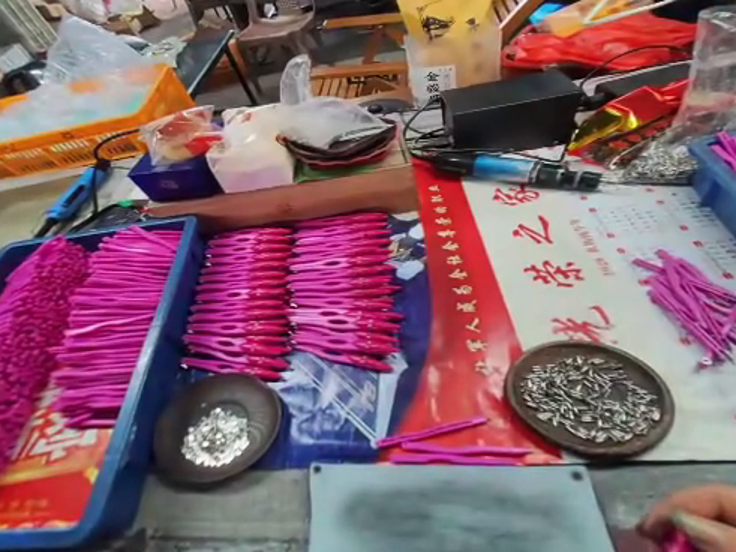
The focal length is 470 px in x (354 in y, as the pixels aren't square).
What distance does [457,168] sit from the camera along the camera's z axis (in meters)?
0.656

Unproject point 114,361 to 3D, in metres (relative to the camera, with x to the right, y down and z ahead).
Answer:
(-0.256, 0.112, 0.465)

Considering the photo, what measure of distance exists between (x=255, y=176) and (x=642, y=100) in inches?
19.75

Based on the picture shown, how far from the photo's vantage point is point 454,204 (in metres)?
0.612

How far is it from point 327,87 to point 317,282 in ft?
4.390

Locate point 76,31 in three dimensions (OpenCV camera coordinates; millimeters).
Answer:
(-654, -726, 928)

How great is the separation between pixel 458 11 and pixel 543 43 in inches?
6.82

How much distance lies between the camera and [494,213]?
0.589 m

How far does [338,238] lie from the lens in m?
0.568

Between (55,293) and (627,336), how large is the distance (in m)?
0.620

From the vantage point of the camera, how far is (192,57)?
5.456 ft

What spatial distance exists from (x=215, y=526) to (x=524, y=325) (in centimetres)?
34.2

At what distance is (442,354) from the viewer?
462mm

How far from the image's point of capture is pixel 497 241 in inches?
21.81

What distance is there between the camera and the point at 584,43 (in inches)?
29.55

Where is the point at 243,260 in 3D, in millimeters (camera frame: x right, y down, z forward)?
(-153, -27, 564)

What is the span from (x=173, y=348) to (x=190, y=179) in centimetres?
25.7

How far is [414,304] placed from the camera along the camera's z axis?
0.511m
